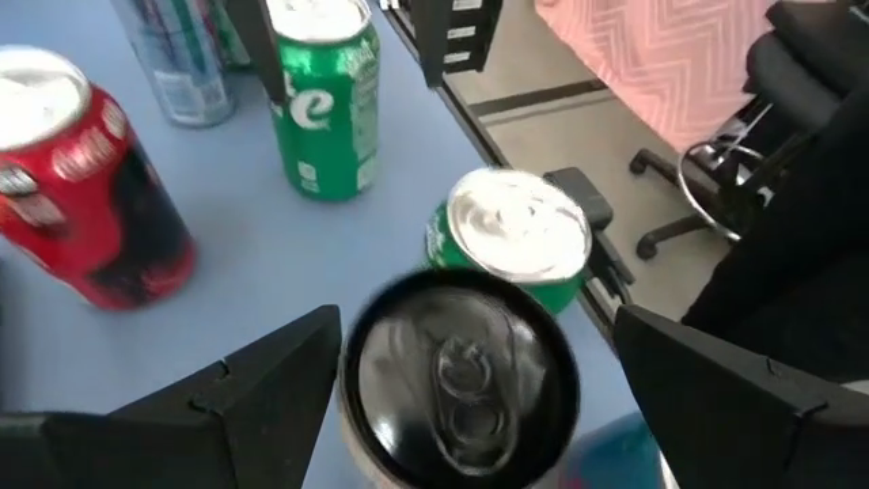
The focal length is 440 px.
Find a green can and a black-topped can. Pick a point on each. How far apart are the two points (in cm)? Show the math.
Green can: pixel (516, 245), depth ~ 17.5 cm
Black-topped can: pixel (459, 383), depth ~ 10.3 cm
Gap across the image ~ 4.2 cm
Depth gap = 17.5 - 10.3 = 7.2 cm
Straight-line distance = sqrt(gap across the image**2 + depth gap**2) = sqrt(4.2**2 + 7.2**2) = 8.3 cm
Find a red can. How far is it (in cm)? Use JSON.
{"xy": [82, 190], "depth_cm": 17.6}
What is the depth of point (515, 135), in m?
1.54
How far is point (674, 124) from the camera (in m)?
1.54
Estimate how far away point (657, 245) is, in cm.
134.7
